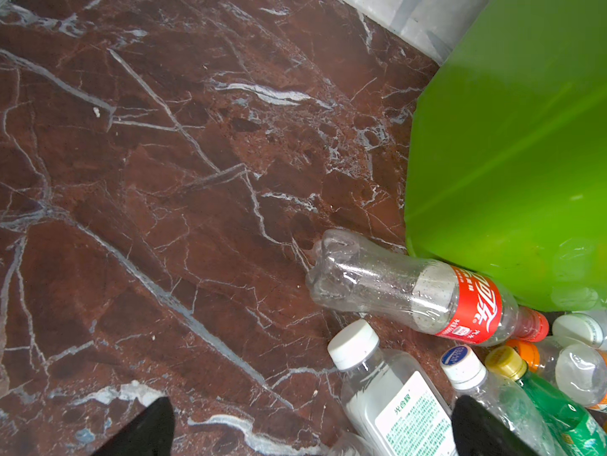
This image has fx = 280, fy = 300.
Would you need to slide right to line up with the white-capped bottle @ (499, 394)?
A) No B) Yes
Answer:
B
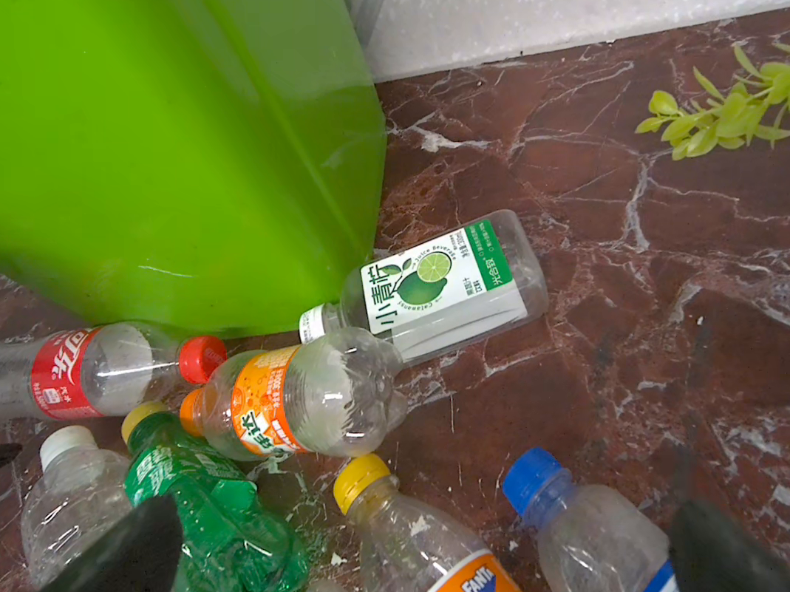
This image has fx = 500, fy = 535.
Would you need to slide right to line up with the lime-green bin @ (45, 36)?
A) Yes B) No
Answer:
B
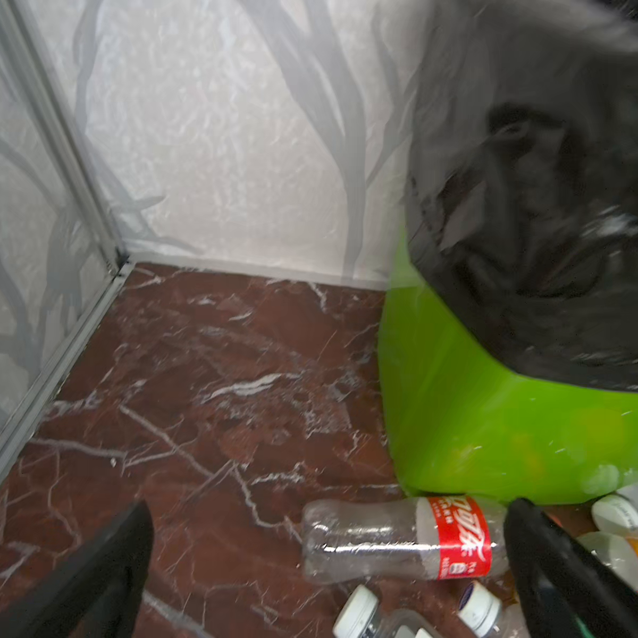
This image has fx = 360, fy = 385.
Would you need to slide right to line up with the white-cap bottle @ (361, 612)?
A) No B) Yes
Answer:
B
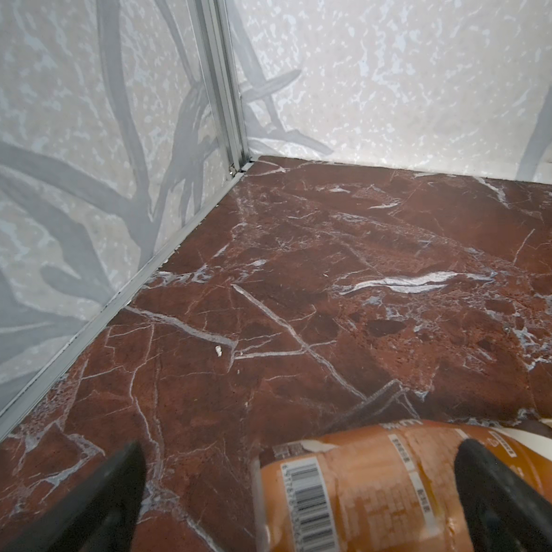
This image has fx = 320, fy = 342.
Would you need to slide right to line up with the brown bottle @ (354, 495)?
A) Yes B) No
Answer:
A
